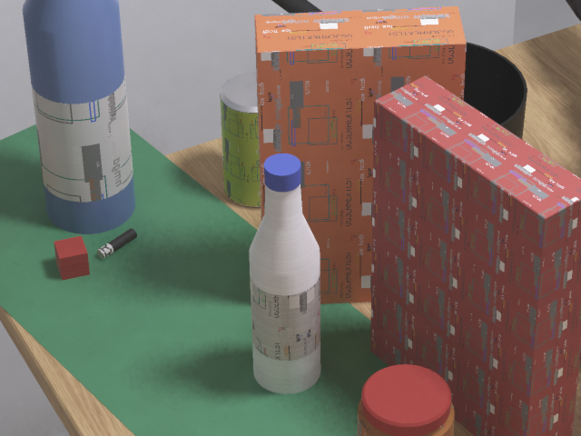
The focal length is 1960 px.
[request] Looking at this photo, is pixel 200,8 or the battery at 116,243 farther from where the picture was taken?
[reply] pixel 200,8
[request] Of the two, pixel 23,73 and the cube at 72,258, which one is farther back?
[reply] pixel 23,73
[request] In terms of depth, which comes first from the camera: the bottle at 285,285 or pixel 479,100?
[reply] bottle at 285,285
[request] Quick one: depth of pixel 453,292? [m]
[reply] 1.61
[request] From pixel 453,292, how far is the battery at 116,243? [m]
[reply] 0.40
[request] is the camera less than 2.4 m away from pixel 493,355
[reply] Yep
